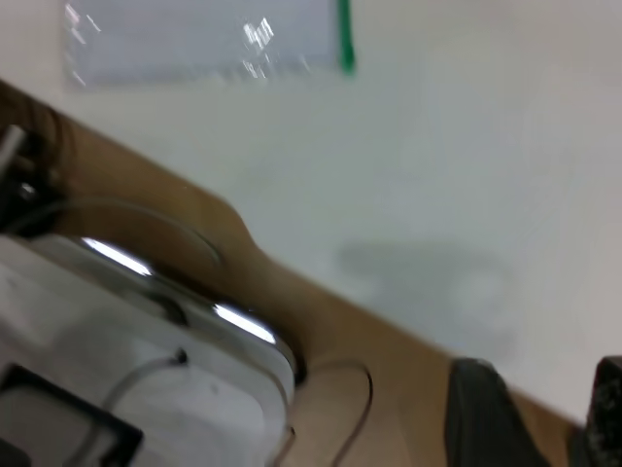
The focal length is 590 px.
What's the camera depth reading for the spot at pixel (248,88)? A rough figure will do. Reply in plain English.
Roughly 20 in from the viewpoint.
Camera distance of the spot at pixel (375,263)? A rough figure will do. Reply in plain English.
The camera is 20 in from the spot at pixel (375,263).
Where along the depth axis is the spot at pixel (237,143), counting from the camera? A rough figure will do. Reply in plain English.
Estimated at 20 in.
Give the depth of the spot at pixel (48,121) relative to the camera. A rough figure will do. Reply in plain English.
21 in or so.
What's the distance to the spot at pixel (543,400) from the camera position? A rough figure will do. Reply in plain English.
19 in, roughly.
